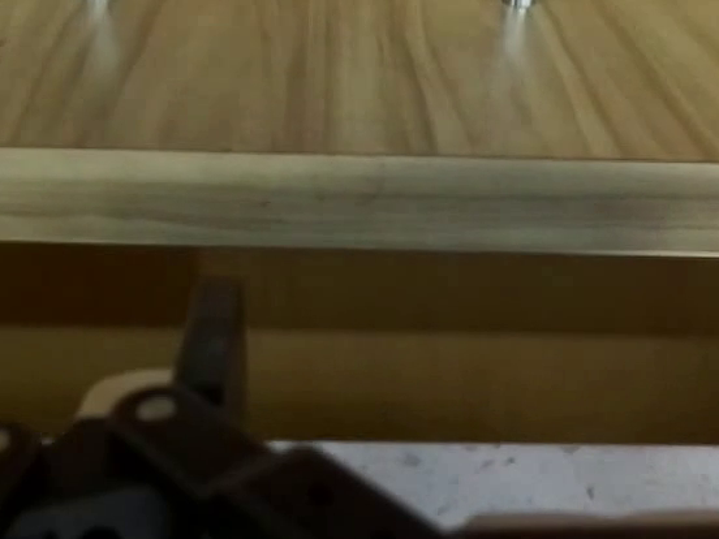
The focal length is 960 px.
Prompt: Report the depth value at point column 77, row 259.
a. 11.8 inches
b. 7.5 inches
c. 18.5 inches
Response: a

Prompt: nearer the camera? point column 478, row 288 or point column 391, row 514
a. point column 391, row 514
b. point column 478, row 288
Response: a

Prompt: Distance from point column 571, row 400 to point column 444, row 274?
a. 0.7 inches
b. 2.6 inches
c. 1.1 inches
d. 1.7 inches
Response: b

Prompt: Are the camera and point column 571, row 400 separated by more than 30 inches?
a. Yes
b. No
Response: b

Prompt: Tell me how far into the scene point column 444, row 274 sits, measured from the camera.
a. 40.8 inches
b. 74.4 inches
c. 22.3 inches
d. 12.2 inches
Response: d

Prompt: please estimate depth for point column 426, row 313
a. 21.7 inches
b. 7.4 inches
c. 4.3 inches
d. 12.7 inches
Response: d

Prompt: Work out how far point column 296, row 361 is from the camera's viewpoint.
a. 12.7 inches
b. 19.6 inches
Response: a

